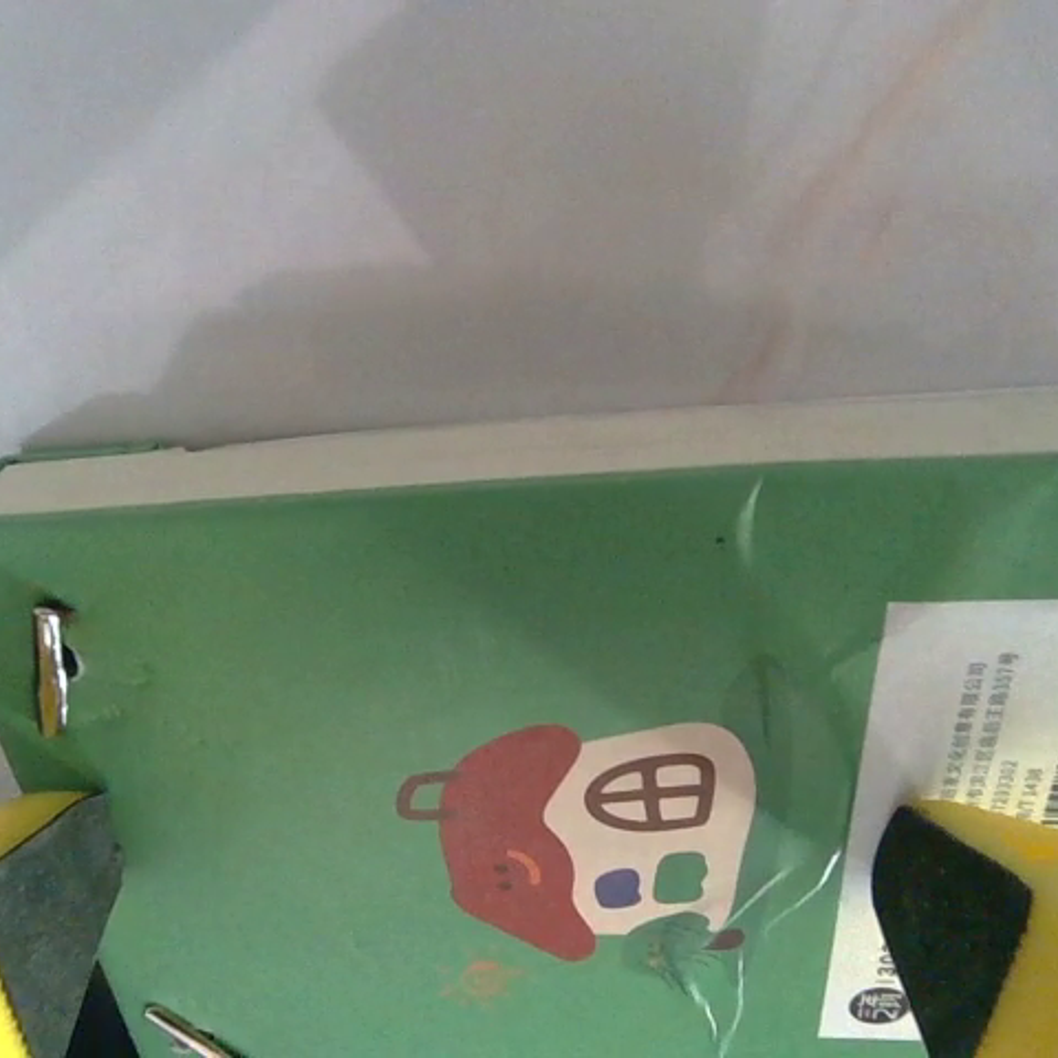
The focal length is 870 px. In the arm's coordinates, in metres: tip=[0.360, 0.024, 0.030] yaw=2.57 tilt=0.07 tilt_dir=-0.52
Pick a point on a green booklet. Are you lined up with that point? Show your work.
Green booklet: at (448, 662)
Where the gripper would land: (497, 839)
Error right in the image ≈ -0.006 m
Error up in the image ≈ 0.024 m
Image right, in the arm's axes = (cos(yaw), sin(yaw)) = (cos(2.57), sin(2.57)) = (-0.841, 0.541)
Image up, in the arm's axes = (-sin(yaw), cos(yaw)) = (-0.541, -0.841)
Move = error right × image right + error up × image up = -0.006 × (-0.841, 0.541) + 0.024 × (-0.541, -0.841) = (-0.008, -0.023) m
New position = tip + move = (0.360, 0.024) + (-0.008, -0.023) = (0.352, 0.001) m
Distance to move = √((-0.008)² + (-0.023)²) = 0.024 m
Lined up (within 0.02 m)? 0.024 ≥ 0.02, so no
